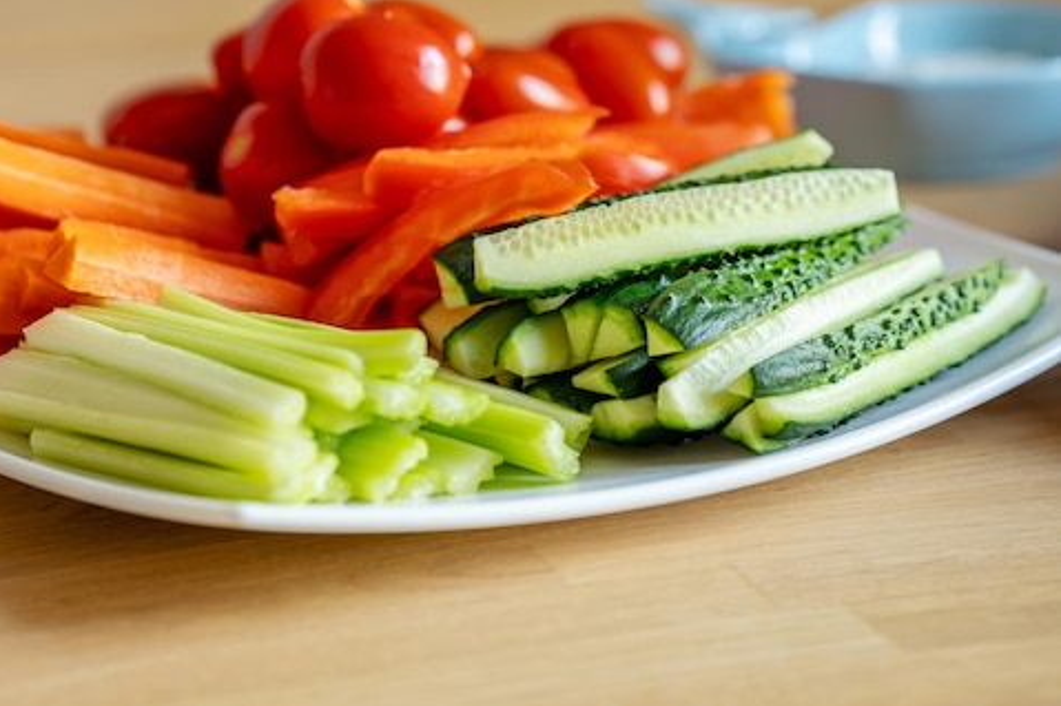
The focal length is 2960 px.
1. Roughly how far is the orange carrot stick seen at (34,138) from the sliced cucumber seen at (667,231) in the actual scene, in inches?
5.9 in
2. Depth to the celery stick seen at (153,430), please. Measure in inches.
19.9 in
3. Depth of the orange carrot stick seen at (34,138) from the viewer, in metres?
0.625 m
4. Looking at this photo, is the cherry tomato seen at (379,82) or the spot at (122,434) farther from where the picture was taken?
The cherry tomato seen at (379,82)
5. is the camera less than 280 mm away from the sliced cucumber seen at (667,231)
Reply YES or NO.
NO
